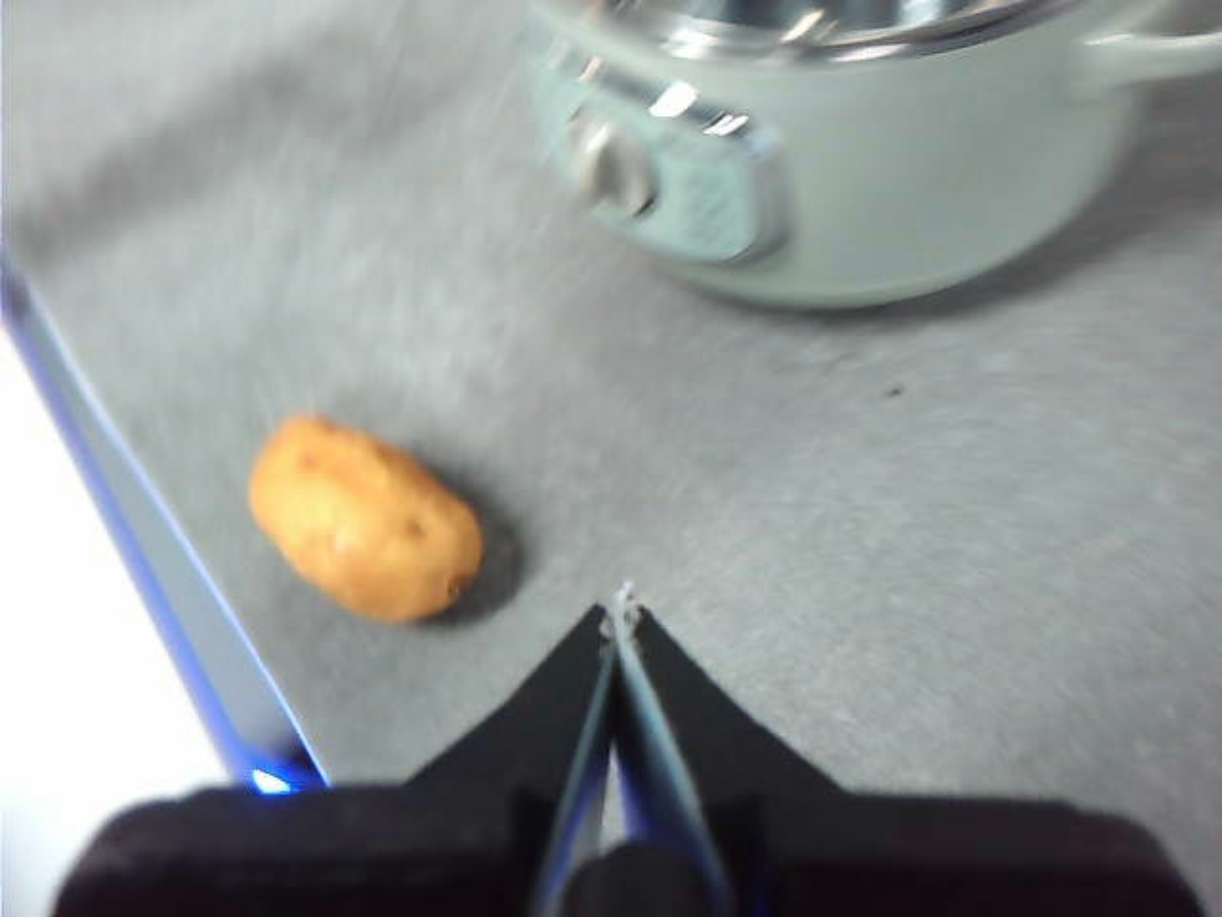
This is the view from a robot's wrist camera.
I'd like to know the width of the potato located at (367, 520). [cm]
6 centimeters.
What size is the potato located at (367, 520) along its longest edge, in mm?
95 millimeters.
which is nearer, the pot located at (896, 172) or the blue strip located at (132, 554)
The pot.
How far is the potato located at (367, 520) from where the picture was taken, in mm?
298 millimeters.
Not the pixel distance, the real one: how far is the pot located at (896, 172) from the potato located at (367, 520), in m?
0.21 meters.
